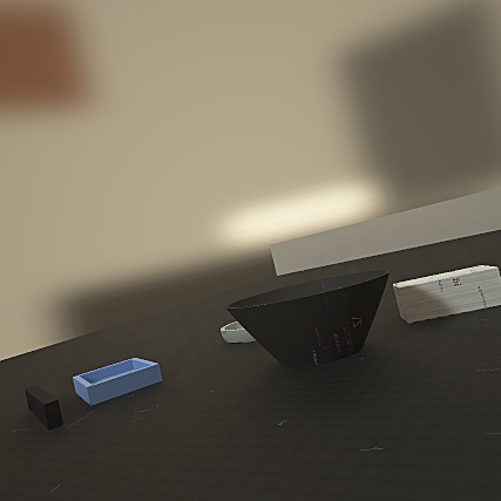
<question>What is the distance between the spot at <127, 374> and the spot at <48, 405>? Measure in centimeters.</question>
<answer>7.1</answer>
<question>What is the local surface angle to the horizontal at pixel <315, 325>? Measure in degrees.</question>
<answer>58</answer>
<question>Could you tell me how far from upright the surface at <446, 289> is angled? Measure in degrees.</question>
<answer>0</answer>
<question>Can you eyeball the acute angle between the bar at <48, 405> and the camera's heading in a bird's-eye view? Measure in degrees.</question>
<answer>35</answer>
